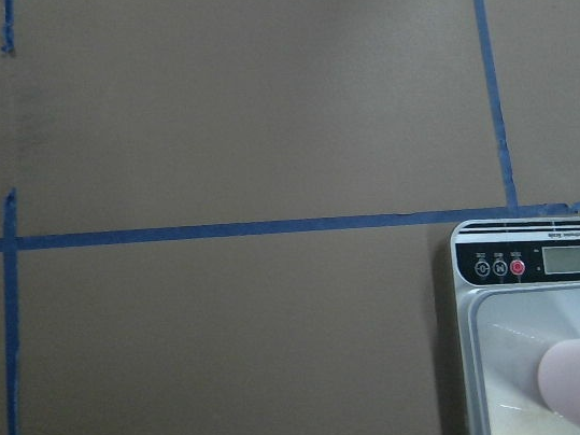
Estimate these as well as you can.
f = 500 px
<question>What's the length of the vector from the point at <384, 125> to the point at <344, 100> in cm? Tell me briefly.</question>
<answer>About 3.9 cm, straight-line.</answer>
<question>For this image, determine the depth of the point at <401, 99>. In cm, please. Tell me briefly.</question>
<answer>Close to 42.7 cm.</answer>
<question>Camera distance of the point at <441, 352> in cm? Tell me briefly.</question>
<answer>The depth is 39.9 cm.</answer>
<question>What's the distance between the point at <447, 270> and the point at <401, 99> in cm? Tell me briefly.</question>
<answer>roughly 14.9 cm</answer>
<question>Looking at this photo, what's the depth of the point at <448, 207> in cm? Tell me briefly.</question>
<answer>Roughly 41.8 cm from the viewpoint.</answer>
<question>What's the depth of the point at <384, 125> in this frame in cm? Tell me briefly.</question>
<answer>It's 42.2 cm away.</answer>
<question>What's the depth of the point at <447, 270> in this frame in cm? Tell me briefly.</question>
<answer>Roughly 41.0 cm.</answer>
